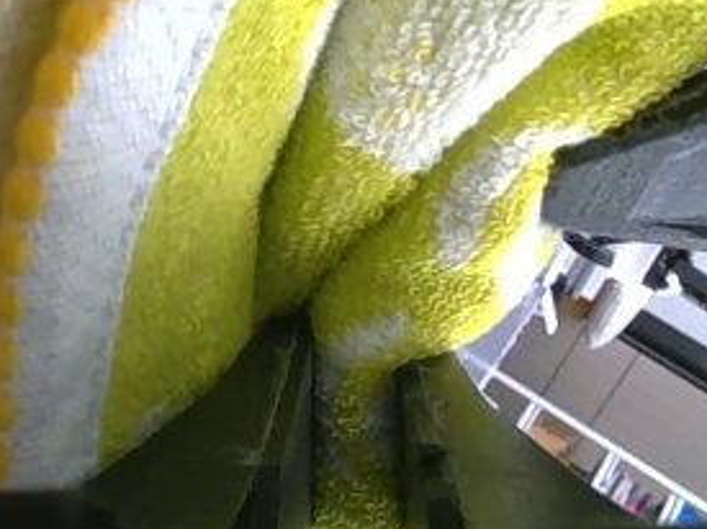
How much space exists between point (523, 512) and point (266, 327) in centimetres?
6.0

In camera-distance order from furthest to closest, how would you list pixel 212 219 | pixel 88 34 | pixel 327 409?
1. pixel 327 409
2. pixel 212 219
3. pixel 88 34

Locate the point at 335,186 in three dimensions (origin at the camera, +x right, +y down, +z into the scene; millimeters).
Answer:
(-2, -9, 111)

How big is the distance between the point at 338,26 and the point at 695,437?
326.4cm

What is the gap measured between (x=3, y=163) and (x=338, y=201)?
0.138ft

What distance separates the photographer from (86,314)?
90mm

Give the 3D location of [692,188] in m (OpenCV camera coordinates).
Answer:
(0.041, -0.009, 0.119)

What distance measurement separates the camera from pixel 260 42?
8.9cm

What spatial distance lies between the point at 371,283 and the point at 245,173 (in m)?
0.027

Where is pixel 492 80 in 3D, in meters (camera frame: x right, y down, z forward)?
(0.014, -0.019, 0.103)

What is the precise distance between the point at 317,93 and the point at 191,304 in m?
0.025

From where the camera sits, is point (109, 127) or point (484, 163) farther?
point (484, 163)

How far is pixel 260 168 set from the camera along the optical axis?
0.105 metres

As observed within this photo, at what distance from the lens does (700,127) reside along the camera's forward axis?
4.31 inches

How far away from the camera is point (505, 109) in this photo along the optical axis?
10.9 cm

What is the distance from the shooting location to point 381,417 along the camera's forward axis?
0.132 m

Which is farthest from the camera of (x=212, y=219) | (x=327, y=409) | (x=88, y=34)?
(x=327, y=409)

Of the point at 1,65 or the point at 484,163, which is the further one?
the point at 484,163

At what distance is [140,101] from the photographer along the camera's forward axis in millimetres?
81

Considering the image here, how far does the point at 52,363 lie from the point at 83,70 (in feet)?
0.091

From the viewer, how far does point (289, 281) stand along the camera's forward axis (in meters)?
0.123

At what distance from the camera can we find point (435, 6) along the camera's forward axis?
95 mm
